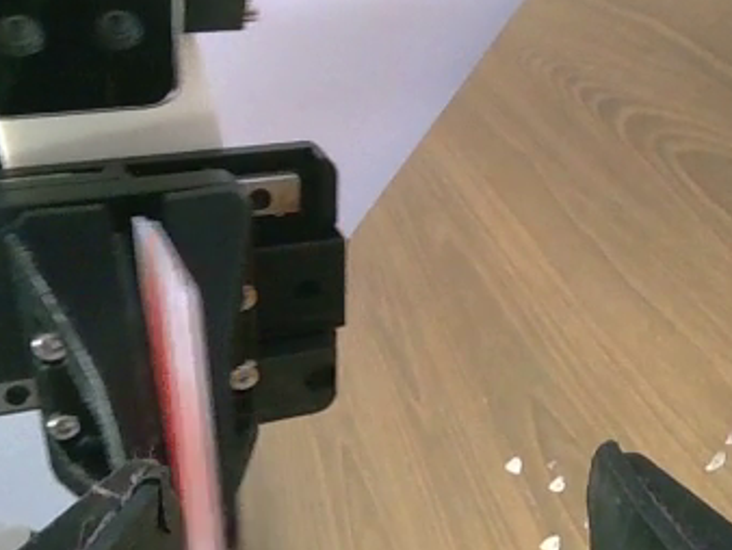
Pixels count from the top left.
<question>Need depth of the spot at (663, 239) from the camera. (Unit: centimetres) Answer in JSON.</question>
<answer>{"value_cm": 41.0}</answer>
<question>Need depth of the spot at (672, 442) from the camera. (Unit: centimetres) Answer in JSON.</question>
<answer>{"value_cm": 35.2}</answer>
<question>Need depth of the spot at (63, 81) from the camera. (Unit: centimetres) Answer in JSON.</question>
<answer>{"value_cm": 16.7}</answer>
